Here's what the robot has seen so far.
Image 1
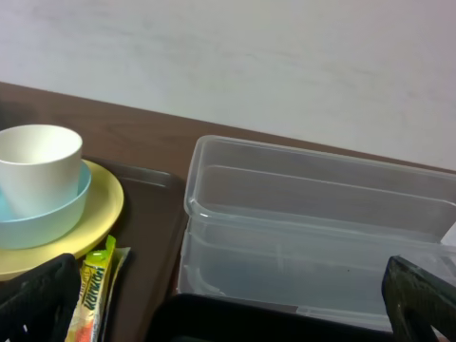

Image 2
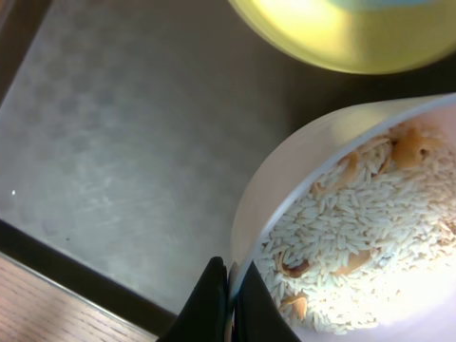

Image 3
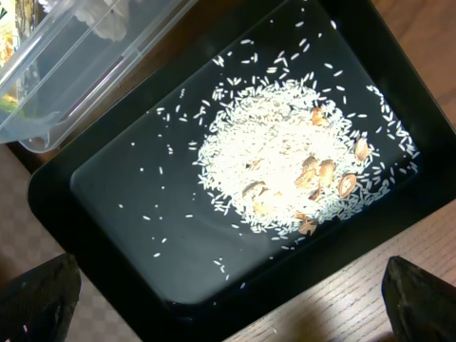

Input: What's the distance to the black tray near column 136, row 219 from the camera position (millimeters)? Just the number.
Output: 261
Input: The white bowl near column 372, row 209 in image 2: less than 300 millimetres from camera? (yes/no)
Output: Yes.
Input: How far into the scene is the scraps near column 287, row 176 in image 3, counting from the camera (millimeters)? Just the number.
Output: 244
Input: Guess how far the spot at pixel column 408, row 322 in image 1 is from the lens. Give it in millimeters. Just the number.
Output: 81
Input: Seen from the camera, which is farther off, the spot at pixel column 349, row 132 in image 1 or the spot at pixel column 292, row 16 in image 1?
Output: spot at pixel column 349, row 132 in image 1
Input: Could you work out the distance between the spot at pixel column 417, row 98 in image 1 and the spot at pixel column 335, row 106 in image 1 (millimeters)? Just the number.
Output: 143
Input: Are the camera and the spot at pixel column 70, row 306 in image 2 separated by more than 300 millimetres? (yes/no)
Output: No.
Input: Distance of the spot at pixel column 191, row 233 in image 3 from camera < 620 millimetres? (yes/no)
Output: Yes.
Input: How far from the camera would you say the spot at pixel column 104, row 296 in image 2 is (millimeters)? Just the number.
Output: 212
